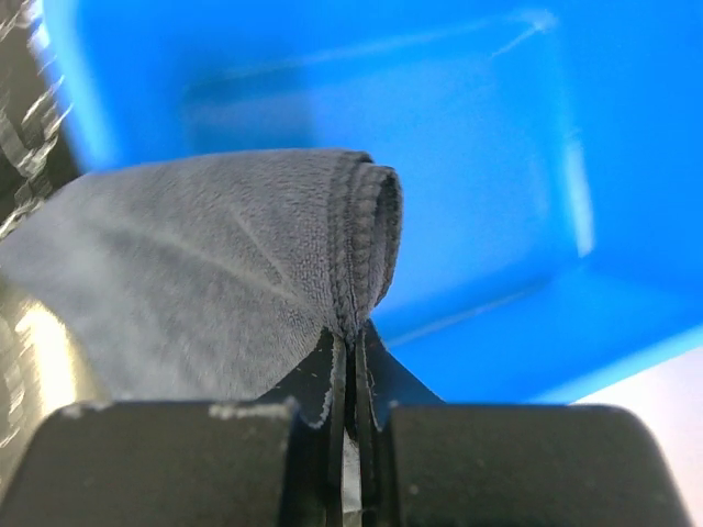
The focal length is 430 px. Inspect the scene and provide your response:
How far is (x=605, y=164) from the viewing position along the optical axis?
0.378 metres

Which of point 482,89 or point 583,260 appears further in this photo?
point 583,260

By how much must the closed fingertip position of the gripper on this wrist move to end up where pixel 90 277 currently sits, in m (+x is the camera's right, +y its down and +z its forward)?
(-0.127, -0.015, 0.058)

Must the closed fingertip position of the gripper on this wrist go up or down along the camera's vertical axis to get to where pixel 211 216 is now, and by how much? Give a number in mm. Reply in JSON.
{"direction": "up", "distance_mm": 37}

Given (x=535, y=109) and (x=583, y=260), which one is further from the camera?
(x=583, y=260)

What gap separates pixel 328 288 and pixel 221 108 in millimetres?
240

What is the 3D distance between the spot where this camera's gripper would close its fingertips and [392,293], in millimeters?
214

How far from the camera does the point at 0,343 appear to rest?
301 millimetres

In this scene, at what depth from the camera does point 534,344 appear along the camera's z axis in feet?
1.091

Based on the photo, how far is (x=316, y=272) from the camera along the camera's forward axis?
121mm

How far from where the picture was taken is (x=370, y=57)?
334 millimetres

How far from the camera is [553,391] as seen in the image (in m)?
0.284

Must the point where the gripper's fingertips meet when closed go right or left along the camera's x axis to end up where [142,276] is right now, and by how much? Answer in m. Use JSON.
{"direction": "left", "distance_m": 0.092}

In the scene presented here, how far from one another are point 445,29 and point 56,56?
277mm

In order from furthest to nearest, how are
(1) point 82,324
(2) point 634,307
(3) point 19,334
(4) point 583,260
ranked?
1. (4) point 583,260
2. (2) point 634,307
3. (3) point 19,334
4. (1) point 82,324

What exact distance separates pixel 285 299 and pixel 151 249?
3.09 inches

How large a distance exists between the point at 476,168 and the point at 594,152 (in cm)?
11.2

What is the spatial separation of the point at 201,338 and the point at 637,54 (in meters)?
0.372

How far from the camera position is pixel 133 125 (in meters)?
0.221

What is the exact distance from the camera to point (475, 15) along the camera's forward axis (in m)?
0.346

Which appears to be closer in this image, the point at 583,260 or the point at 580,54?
the point at 580,54

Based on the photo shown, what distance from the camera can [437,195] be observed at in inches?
14.27

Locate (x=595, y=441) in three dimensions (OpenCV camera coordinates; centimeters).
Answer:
(1.8, 1.3, 3.2)

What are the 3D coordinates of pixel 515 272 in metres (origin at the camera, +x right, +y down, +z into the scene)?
(0.146, 0.004, 0.392)

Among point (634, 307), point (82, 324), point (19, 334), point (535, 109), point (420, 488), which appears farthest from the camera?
point (535, 109)

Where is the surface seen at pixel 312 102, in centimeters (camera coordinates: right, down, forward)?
(-3.3, -12.5, 32.4)

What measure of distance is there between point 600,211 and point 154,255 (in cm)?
38.0
